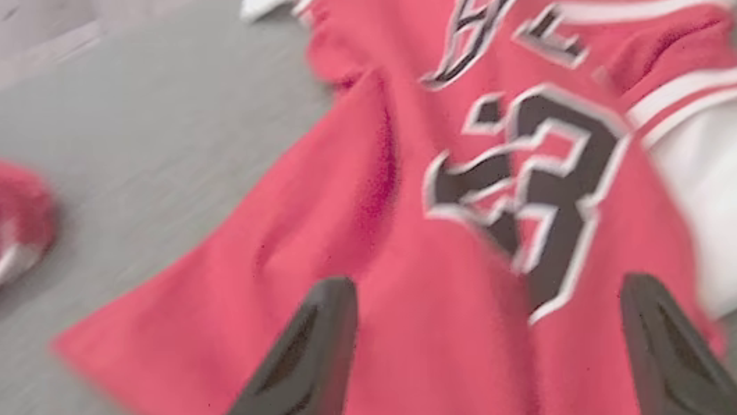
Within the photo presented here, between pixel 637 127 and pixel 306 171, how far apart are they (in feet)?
0.386

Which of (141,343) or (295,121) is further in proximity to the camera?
(295,121)

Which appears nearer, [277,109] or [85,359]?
[85,359]

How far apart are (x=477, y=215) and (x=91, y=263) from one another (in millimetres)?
163

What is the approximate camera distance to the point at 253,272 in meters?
0.238

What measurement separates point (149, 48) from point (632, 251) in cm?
29.9

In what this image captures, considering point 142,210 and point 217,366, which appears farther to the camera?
point 142,210

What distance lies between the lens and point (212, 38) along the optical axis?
0.379 m

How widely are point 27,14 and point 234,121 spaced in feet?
3.814

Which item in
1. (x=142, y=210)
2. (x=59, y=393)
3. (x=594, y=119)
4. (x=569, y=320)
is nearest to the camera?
(x=569, y=320)

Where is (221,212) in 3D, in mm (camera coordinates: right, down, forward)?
(-57, 2, 287)

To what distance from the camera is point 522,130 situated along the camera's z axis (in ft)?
0.726

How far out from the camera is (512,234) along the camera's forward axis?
0.210m

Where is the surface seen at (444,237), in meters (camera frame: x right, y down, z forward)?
(0.024, 0.009, 0.210)

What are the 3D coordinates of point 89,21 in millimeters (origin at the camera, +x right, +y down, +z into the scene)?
(-458, -309, 1235)

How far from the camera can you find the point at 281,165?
0.845 feet

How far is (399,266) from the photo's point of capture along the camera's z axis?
0.701 ft

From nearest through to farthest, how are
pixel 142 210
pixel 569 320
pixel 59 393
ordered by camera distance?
pixel 569 320
pixel 59 393
pixel 142 210

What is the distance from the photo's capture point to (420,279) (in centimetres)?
20.6

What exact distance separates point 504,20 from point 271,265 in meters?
0.129

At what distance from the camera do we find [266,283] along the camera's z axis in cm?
23.7

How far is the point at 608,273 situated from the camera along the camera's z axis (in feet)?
0.626

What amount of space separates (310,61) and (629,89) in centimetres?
14.6
